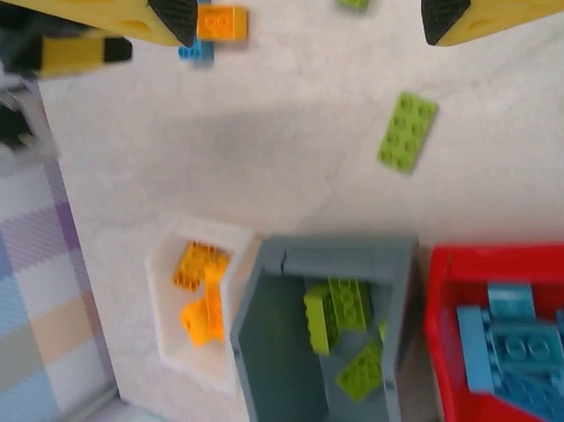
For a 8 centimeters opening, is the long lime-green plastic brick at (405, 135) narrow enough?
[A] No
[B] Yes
[B] Yes
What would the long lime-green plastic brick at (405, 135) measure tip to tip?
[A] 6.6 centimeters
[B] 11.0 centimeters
[A] 6.6 centimeters
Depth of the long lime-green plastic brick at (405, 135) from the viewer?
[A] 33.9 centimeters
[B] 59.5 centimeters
[A] 33.9 centimeters
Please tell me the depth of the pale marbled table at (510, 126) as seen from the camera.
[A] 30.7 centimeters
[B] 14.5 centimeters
[A] 30.7 centimeters
